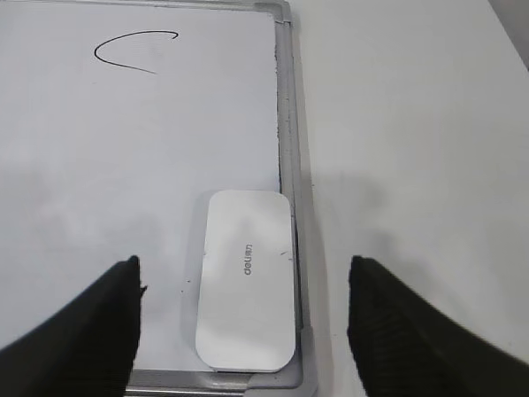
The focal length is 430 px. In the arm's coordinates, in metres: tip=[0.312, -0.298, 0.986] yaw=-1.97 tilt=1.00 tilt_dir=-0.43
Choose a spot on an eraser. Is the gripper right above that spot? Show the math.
Eraser: at (247, 280)
Where the gripper would land: (226, 394)
Error right in the picture ≈ 0.013 m
Error up in the picture ≈ 0.064 m
Picture right, in the arm's axes = (cos(yaw), sin(yaw)) = (cos(-1.97), sin(-1.97)) = (-0.389, -0.921)
Picture up, in the arm's axes = (-sin(yaw), cos(yaw)) = (0.921, -0.389)
Move = error right · picture right + error up · picture up = 0.013 · (-0.389, -0.921) + 0.064 · (0.921, -0.389) = (0.054, -0.037) m
Goal = tip + move = (0.312, -0.298) + (0.054, -0.037) = (0.366, -0.335) m
Distance to move = √(0.054² + (-0.037)²) = 0.065 m
Lined up (within 0.02 m)? 0.065 ≥ 0.02, so no
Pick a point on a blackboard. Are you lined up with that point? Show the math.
Blackboard: at (69, 176)
Where the gripper would land: (226, 394)
Error right in the picture ≈ -0.133 m
Error up in the picture ≈ 0.175 m
Picture right, in the arm's axes = (cos(yaw), sin(yaw)) = (cos(-1.97), sin(-1.97)) = (-0.389, -0.921)
Picture up, in the arm's axes = (-sin(yaw), cos(yaw)) = (0.921, -0.389)
Move = error right · picture right + error up · picture up = -0.133 · (-0.389, -0.921) + 0.175 · (0.921, -0.389) = (0.213, 0.054) m
Goal = tip + move = (0.312, -0.298) + (0.213, 0.054) = (0.525, -0.244) m
Distance to move = √(0.213² + 0.054²) = 0.220 m
Lined up (within 0.02 m)? 0.220 ≥ 0.02, so no
